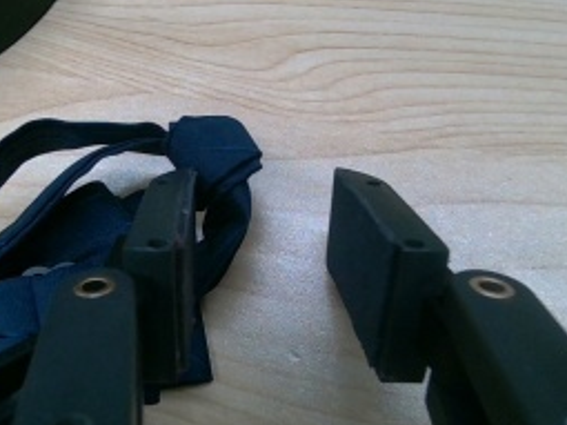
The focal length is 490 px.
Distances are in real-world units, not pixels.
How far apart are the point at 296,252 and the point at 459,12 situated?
0.09m

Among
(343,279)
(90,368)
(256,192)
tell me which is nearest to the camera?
(90,368)

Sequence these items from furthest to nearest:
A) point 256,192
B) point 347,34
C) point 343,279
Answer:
point 347,34
point 256,192
point 343,279

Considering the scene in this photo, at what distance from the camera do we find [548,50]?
5.71 inches

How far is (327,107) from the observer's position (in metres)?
0.14

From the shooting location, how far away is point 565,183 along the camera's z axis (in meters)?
0.12

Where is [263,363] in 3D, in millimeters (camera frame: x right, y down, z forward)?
(-5, 32, 105)

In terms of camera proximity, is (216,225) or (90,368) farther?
(216,225)

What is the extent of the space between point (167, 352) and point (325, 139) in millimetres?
78

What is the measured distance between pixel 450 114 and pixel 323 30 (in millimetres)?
46

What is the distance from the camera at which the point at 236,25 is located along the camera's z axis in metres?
0.15

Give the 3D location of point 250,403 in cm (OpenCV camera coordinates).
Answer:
(-0.7, 3.9, 10.1)

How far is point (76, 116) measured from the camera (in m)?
0.14

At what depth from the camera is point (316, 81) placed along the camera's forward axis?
0.460ft

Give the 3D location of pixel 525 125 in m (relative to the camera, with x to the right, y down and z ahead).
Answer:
(0.062, -0.023, 0.133)

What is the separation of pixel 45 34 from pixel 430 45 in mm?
123

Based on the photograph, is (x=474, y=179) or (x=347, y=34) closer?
(x=474, y=179)

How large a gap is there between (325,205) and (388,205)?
0.04m

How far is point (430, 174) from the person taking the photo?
0.414 feet

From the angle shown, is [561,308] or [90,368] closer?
[90,368]

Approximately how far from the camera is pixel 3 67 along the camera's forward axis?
5.69 inches

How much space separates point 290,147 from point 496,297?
7.3 centimetres

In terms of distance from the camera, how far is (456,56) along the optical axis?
14.4 cm
